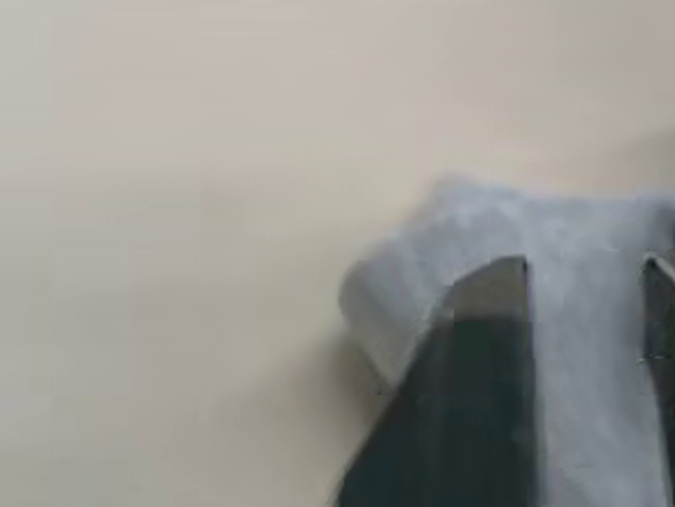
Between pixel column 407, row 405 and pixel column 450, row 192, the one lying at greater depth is pixel column 450, row 192.
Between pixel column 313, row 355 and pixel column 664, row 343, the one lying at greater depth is pixel column 313, row 355.
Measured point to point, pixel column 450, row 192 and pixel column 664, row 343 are 8.0 cm apart.
